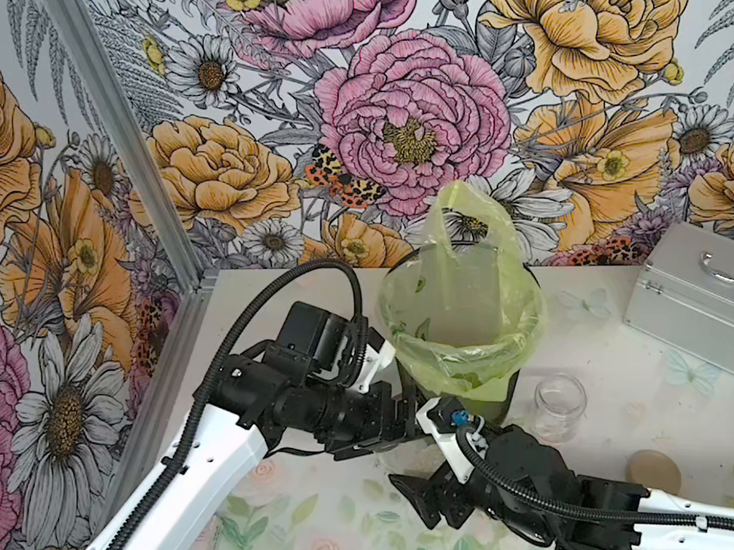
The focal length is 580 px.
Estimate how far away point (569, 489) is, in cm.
57.7
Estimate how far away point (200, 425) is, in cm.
48.8
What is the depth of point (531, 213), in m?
1.168
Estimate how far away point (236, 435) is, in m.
0.487
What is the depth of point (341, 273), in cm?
63.4
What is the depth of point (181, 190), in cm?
112.2
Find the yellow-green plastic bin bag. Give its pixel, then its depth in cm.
(463, 310), 98.7 cm
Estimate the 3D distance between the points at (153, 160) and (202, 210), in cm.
12.8
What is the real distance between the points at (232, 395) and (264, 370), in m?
0.034
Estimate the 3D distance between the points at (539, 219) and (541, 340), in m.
0.451
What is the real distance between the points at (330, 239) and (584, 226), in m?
0.525
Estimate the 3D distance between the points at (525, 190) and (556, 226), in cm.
11.9
